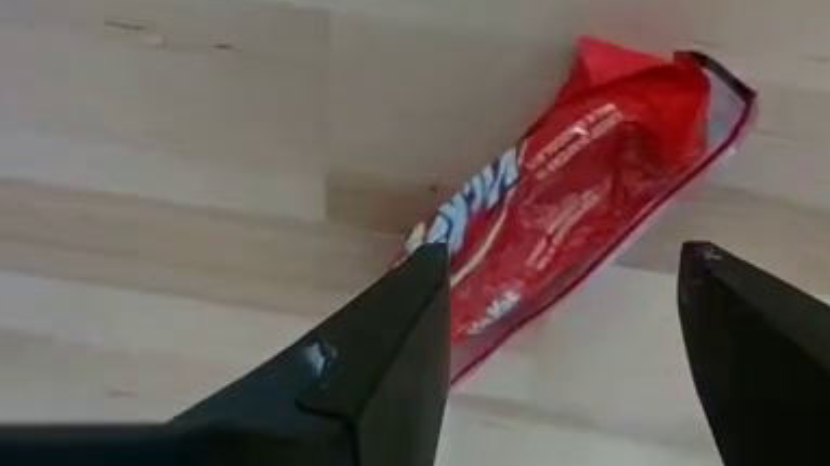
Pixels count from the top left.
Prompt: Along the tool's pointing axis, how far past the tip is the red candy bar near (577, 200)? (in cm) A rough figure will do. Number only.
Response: 1

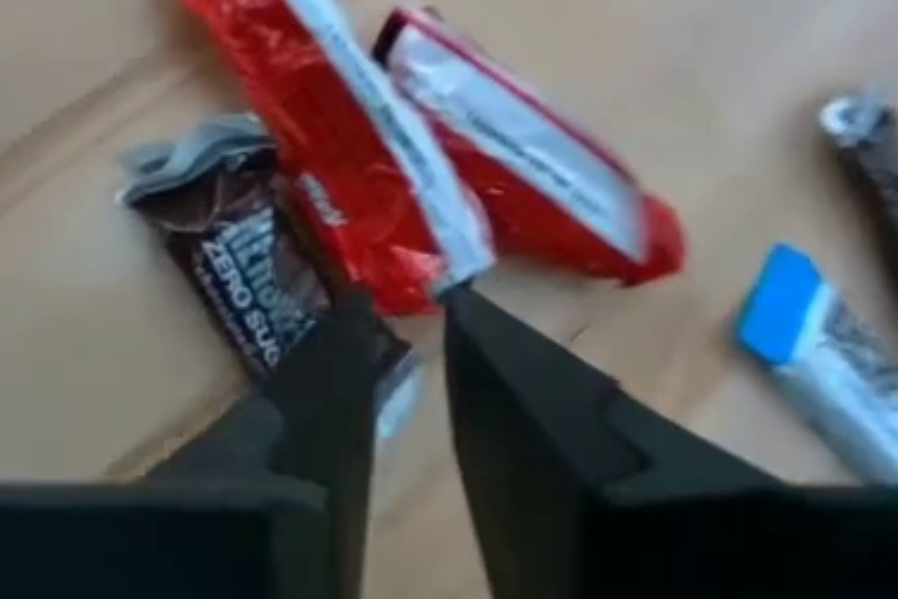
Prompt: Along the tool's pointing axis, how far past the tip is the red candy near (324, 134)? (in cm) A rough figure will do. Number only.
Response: 5

